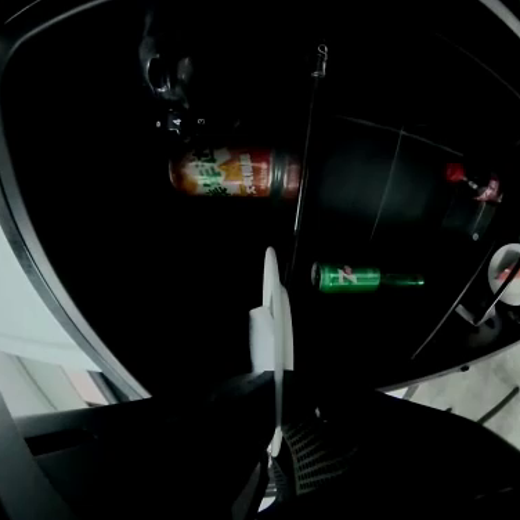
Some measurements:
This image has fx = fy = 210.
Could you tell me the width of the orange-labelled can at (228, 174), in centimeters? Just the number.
5.1
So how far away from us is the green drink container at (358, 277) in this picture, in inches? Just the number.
13.3
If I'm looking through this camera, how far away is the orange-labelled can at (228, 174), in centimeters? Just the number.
20.0
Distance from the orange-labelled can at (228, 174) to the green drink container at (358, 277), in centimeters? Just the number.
25.4
